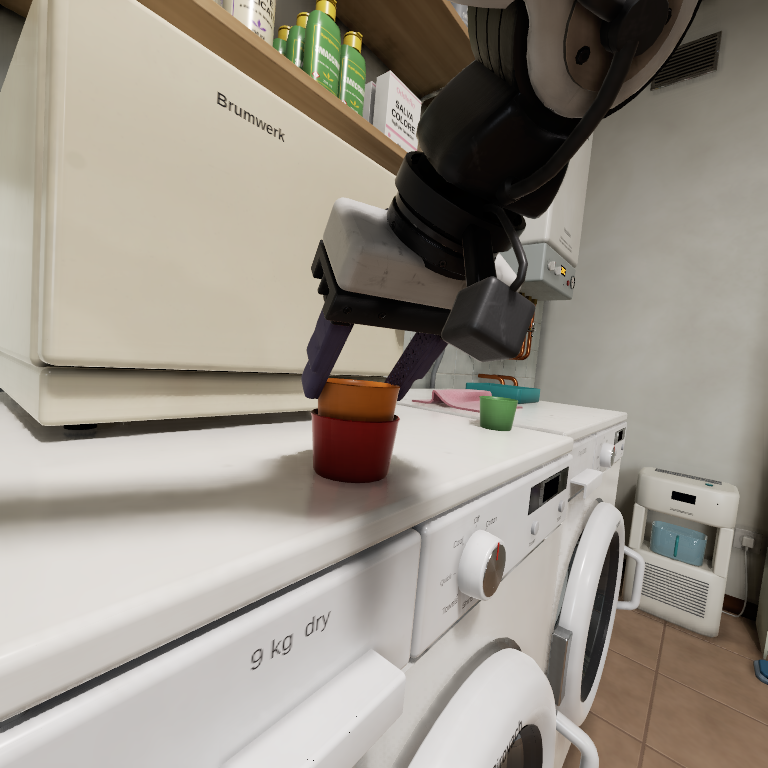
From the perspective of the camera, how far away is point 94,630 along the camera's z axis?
121 mm

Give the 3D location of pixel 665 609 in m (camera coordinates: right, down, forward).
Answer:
(1.113, 0.892, 1.530)

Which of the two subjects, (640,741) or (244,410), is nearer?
(244,410)

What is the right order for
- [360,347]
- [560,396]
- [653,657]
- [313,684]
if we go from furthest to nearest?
1. [560,396]
2. [653,657]
3. [360,347]
4. [313,684]

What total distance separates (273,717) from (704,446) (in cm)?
210.6

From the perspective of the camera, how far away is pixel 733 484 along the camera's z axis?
1634 millimetres

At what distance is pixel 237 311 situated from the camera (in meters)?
0.375

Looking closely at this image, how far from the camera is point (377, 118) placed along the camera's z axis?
77.8 cm

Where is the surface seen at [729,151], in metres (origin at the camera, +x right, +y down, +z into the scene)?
(1.472, -0.990, 1.648)

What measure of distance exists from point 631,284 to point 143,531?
2.211m

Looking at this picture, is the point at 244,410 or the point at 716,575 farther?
the point at 716,575

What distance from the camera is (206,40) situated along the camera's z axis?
1.700ft

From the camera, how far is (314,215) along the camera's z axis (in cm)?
43.1

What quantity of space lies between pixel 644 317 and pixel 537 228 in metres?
0.895

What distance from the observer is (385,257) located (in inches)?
7.22

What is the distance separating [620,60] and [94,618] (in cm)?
24.3

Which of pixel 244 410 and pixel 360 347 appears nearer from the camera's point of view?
pixel 244 410

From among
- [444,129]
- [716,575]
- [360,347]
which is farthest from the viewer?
[716,575]

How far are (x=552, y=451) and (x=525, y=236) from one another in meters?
1.111

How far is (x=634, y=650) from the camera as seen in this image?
135.1 cm

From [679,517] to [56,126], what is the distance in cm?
198.4

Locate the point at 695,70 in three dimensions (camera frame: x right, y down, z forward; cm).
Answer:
(138.1, -139.0, 171.5)

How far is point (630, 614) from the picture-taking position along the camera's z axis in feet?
5.104
